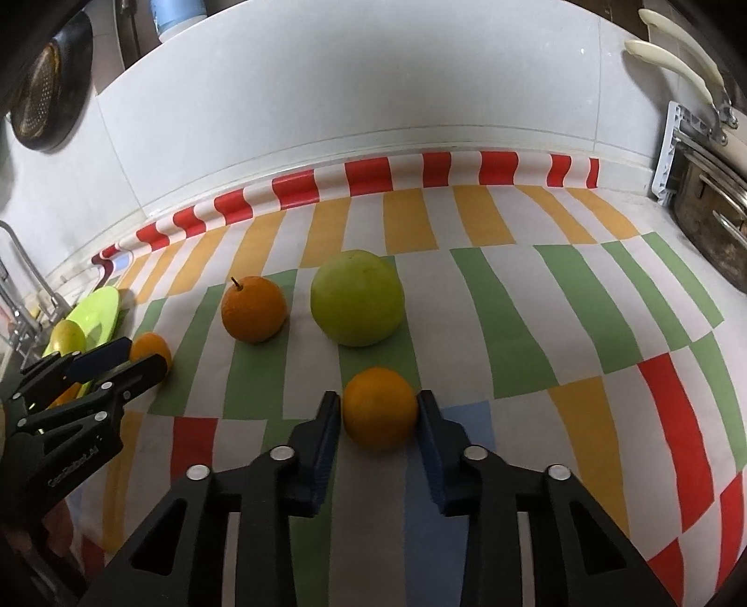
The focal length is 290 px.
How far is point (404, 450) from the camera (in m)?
0.116
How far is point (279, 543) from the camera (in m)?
0.046
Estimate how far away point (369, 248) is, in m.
0.211
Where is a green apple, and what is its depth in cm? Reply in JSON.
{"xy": [356, 289], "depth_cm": 13.0}
